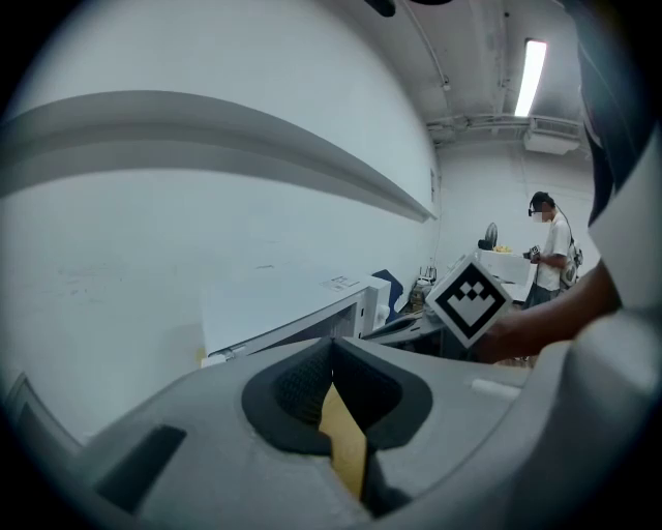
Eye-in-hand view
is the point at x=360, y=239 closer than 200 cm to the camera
Yes.
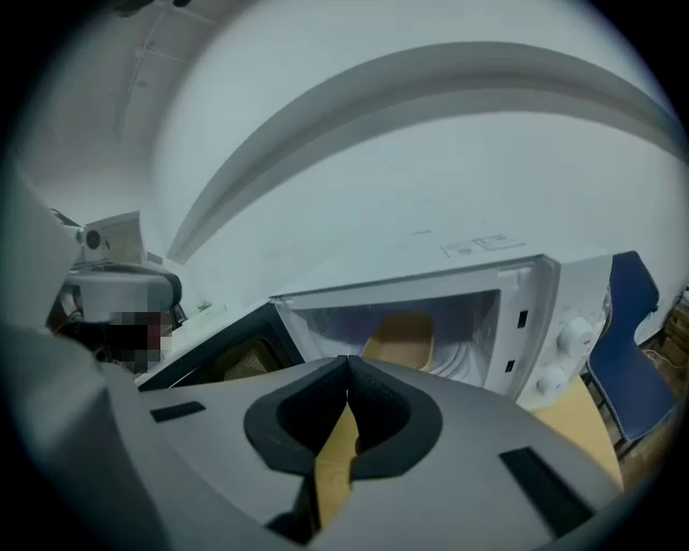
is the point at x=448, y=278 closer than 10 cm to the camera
No.
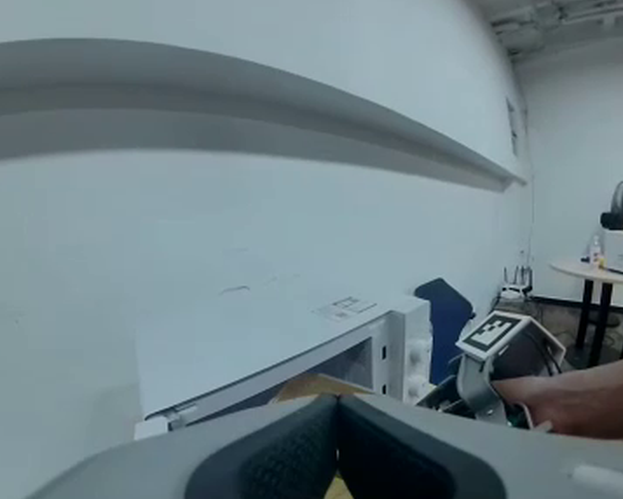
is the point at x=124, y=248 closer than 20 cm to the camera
No.
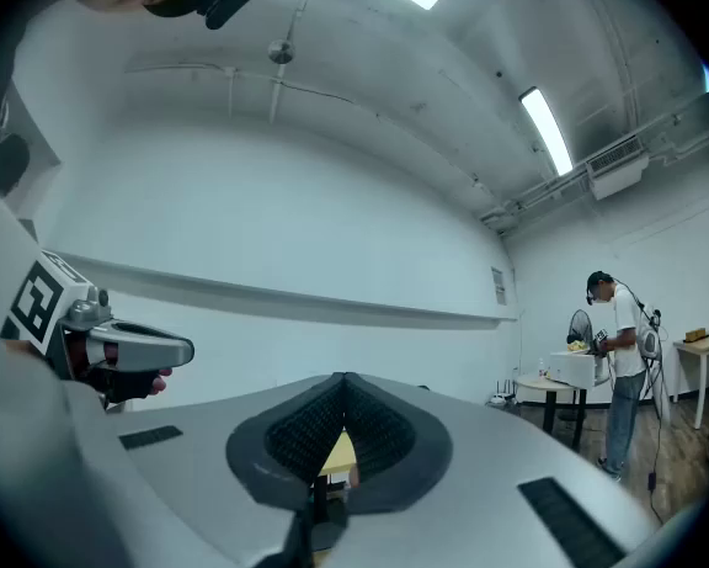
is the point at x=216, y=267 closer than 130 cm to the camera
Yes.
